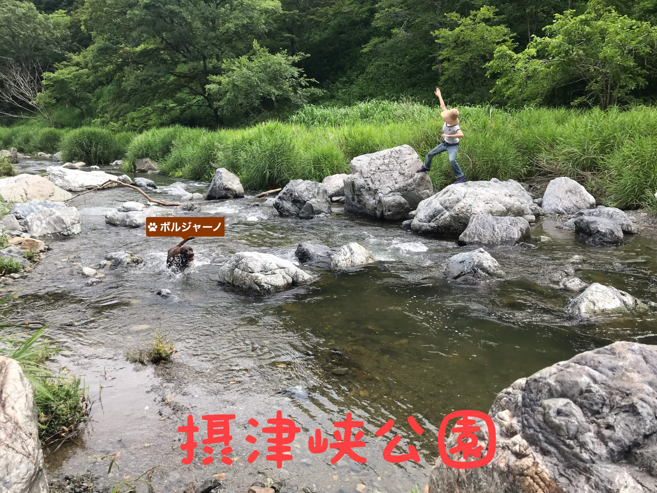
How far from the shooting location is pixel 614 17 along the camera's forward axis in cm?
1216

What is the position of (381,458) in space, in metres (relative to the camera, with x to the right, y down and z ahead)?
(0.31, 1.26, 2.59)

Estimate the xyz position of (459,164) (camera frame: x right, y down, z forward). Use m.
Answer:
(3.21, -2.01, 10.69)

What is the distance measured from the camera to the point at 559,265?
19.4ft

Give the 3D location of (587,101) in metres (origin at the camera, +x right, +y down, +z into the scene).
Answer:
(7.83, -4.38, 13.17)

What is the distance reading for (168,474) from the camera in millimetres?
2395

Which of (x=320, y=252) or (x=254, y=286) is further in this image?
(x=320, y=252)

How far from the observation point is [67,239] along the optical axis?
7656 millimetres

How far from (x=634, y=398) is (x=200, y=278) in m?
4.98

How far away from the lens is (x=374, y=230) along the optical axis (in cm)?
830

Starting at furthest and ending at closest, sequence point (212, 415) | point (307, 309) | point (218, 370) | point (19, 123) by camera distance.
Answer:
1. point (19, 123)
2. point (307, 309)
3. point (218, 370)
4. point (212, 415)

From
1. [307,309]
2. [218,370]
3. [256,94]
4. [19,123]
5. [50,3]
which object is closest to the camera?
[218,370]

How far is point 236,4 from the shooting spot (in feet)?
79.2

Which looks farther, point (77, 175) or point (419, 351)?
point (77, 175)

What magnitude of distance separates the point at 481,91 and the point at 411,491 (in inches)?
811

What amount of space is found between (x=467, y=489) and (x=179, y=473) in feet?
5.11

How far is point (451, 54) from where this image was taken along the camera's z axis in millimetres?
19656

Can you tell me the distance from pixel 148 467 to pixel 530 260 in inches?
216

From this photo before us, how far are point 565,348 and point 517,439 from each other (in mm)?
2398

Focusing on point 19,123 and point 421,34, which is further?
point 19,123

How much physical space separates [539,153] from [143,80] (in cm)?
2202

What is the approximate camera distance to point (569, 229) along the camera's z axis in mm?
7895

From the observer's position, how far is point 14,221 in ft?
25.5
